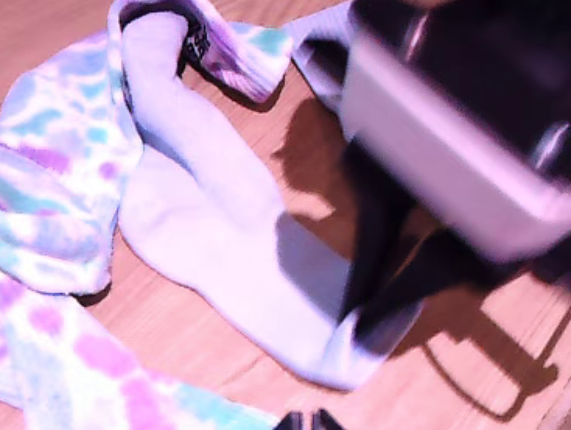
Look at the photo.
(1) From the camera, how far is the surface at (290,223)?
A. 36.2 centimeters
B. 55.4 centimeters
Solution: A. 36.2 centimeters
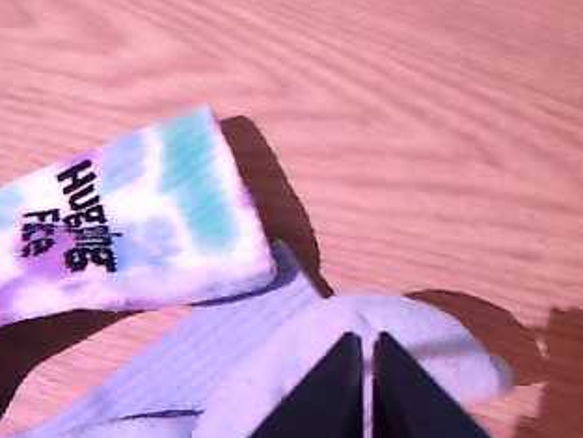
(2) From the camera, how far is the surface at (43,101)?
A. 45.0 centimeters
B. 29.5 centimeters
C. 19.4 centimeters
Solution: B. 29.5 centimeters
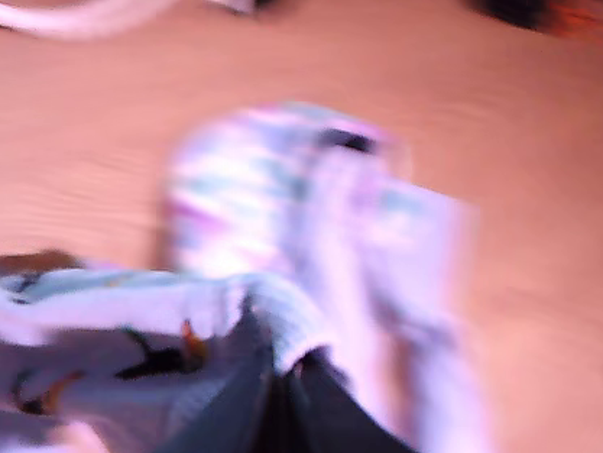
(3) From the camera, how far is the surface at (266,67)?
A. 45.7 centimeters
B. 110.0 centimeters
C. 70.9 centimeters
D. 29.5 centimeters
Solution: A. 45.7 centimeters
